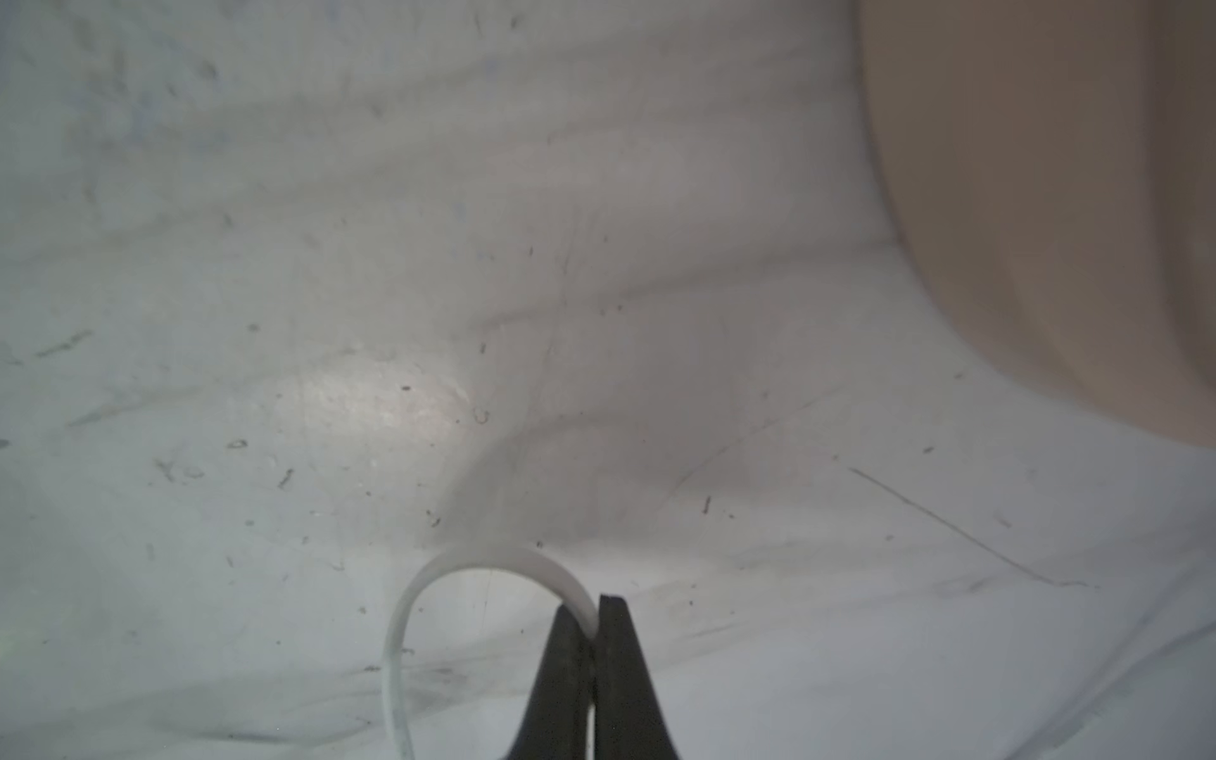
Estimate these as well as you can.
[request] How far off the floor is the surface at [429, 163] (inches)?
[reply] Roughly 0 inches
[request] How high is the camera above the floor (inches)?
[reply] Roughly 4 inches
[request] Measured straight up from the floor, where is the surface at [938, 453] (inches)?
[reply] Roughly 0 inches
